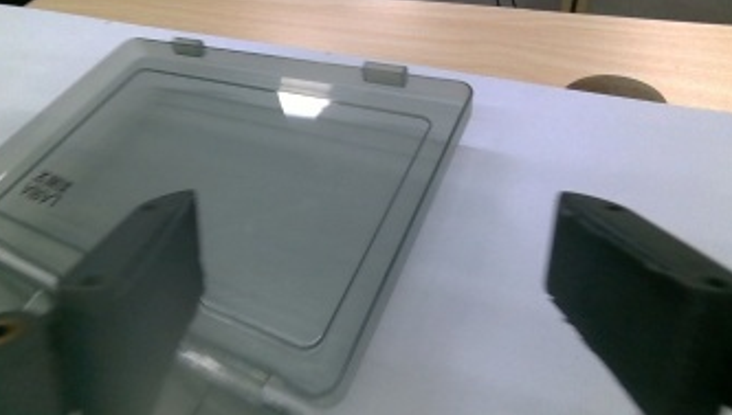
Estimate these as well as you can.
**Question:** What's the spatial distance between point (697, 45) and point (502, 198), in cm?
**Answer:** ~17.3 cm

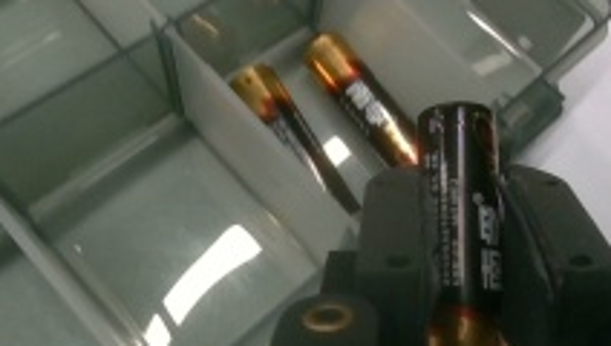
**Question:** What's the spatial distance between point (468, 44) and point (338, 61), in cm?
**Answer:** ~5.1 cm

